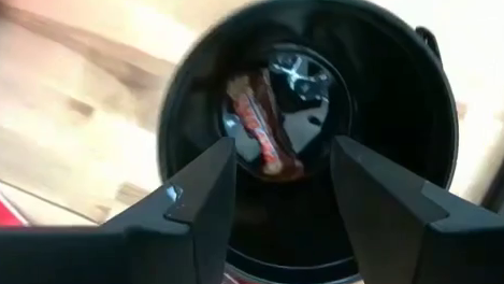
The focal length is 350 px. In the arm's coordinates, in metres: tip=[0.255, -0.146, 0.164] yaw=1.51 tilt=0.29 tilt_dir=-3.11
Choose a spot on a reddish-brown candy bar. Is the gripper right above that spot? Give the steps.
Reddish-brown candy bar: pixel (263, 128)
Where the gripper would land: (279, 107)
Error right in the image ≈ -0.011 m
Error up in the image ≈ -0.015 m
Image right, in the arm's axes = (cos(yaw), sin(yaw)) = (cos(1.51), sin(1.51)) = (0.061, 0.998)
Image up, in the arm's axes = (-sin(yaw), cos(yaw)) = (-0.998, 0.061)
Move = error right × image right + error up × image up = -0.011 × (0.061, 0.998) + (-0.015) × (-0.998, 0.061) = (0.014, -0.012) m
Target = tip + move = (0.255, -0.146) + (0.014, -0.012) = (0.269, -0.158) m
Distance to move = √(0.014² + (-0.012)²) = 0.018 m
Lined up (within 0.02 m)? 0.018 < 0.02, so yes
